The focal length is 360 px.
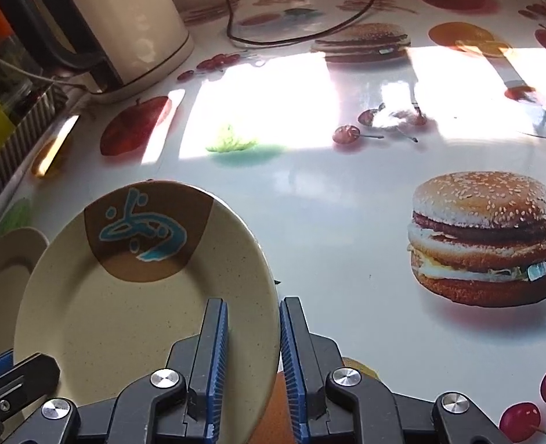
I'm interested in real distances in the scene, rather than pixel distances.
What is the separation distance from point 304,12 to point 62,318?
387mm

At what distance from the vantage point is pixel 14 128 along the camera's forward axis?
395 mm

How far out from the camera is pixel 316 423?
0.234 ft

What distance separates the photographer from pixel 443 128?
0.687ft

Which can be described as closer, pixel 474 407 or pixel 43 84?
pixel 474 407

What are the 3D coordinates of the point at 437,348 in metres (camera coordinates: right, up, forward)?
(0.074, -0.056, 0.141)

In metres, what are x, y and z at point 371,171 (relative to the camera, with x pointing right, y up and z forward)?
(0.059, 0.030, 0.206)

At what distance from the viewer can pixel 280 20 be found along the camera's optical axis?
0.36 meters

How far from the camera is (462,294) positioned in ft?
0.49

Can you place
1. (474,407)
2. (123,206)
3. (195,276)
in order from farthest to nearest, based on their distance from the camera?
(123,206) > (195,276) > (474,407)

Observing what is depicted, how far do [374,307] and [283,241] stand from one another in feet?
0.20

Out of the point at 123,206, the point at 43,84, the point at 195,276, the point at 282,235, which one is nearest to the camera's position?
the point at 195,276

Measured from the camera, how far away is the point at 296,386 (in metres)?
0.08

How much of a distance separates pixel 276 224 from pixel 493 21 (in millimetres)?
307

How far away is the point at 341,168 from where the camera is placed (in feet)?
0.70

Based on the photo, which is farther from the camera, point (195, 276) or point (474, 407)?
point (195, 276)

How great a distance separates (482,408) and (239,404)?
0.10 meters

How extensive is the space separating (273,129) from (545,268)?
19.8 centimetres

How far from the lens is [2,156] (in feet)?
1.14

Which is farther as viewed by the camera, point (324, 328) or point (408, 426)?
point (324, 328)

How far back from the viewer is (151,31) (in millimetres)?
328

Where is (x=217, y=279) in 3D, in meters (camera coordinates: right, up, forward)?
(-0.022, -0.022, 0.137)

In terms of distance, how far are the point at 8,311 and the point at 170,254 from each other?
182 millimetres
